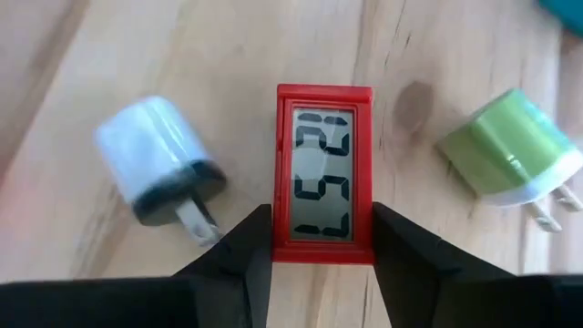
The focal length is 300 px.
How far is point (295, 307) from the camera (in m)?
0.114
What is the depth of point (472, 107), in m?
0.136
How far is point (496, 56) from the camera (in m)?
0.143
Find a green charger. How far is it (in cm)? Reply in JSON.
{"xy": [510, 149], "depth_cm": 10.1}
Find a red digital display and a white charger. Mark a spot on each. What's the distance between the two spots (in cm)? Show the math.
Red digital display: at (324, 173), depth ~ 10.4 cm
White charger: at (157, 163), depth ~ 9.2 cm
Difference across the image ~ 5.4 cm
Depth difference = 10.4 - 9.2 = 1.2 cm
Straight-line distance = sqrt(difference across the image**2 + depth difference**2) = sqrt(5.4**2 + 1.2**2) = 5.5 cm
